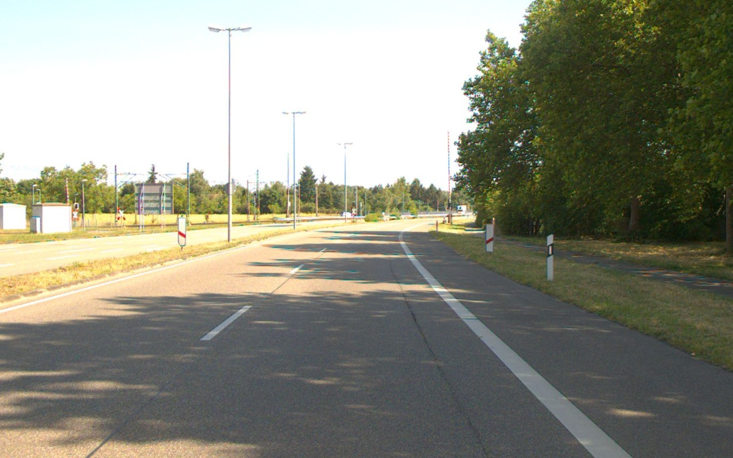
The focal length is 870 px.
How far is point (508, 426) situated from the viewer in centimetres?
638

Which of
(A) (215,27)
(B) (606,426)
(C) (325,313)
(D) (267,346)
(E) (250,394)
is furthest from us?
(A) (215,27)

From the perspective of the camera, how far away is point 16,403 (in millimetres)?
7164

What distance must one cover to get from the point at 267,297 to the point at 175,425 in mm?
9738

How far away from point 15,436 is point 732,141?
20363 millimetres

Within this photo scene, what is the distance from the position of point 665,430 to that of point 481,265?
20878 millimetres

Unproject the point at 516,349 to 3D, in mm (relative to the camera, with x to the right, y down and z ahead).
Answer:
(1733, 1328, 10107)

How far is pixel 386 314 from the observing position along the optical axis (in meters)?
13.7

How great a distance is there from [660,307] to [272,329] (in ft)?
22.3

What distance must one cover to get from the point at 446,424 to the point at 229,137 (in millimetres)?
37682

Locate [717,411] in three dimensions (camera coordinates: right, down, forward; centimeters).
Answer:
(282, 140, 701)

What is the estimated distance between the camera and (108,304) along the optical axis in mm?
14839

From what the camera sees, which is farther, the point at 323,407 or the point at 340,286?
the point at 340,286

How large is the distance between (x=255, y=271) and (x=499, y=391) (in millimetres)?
16441

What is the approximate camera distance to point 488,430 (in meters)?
6.33

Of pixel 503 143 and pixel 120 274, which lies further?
pixel 503 143

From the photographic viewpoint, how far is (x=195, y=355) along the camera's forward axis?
955cm

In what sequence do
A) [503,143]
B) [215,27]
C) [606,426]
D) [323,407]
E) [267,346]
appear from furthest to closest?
[503,143] > [215,27] > [267,346] > [323,407] > [606,426]

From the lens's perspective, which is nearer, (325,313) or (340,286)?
(325,313)

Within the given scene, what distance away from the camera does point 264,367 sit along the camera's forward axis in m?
8.87

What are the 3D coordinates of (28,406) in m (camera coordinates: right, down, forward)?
(-2.73, 1.37, 7.10)

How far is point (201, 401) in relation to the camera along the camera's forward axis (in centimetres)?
722

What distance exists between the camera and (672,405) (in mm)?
7154
